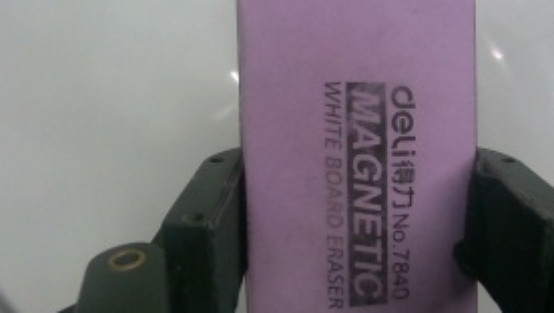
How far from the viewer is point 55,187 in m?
0.202

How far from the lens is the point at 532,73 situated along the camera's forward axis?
203 mm

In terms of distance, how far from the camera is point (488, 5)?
20.7 centimetres

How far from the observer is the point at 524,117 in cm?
20.1

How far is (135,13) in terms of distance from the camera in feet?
0.698

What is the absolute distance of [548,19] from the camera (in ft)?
0.671

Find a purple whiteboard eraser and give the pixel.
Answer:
[358, 117]

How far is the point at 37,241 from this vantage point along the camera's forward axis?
200 mm

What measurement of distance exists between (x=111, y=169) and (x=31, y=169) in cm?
3.4

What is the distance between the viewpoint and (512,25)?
0.674ft

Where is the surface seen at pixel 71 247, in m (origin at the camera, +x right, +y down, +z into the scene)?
(-0.089, 0.040, 0.200)

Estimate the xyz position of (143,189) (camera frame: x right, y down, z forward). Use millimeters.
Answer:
(-60, 15, 204)

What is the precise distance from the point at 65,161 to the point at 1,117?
3.4 centimetres
